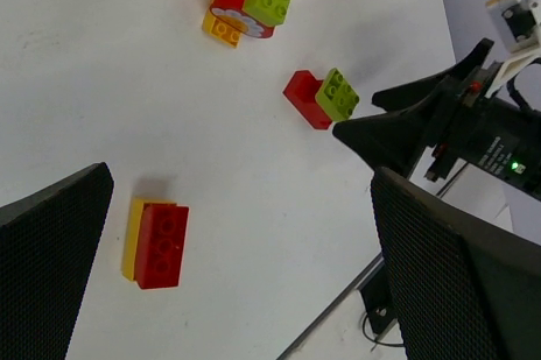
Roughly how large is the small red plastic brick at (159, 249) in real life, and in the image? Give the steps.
True size: about 6.4 cm
Edges: (155, 288), (165, 205)
Size in the image = sqrt((165 - 155)^2 + (288 - 205)^2) = 84 px
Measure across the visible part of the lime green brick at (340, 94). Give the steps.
True size: about 3.7 cm
Edges: (322, 109), (350, 86)
Size in the image = sqrt((350 - 322)^2 + (109 - 86)^2) = 36 px
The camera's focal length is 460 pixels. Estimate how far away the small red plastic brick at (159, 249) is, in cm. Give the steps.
Distance from the camera = focal length * true size / size in the image = 460 * 6.4 / 84 = 35.0 cm
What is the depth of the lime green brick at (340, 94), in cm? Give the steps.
Distance from the camera = focal length * true size / size in the image = 460 * 3.7 / 36 = 47.3 cm
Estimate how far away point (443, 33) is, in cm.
68.3
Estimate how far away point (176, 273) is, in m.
0.36
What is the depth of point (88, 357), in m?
0.36
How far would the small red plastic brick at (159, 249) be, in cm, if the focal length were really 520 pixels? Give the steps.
Distance from the camera = focal length * true size / size in the image = 520 * 6.4 / 84 = 39.6 cm
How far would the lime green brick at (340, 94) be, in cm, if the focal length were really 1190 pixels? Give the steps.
Distance from the camera = focal length * true size / size in the image = 1190 * 3.7 / 36 = 122.3 cm
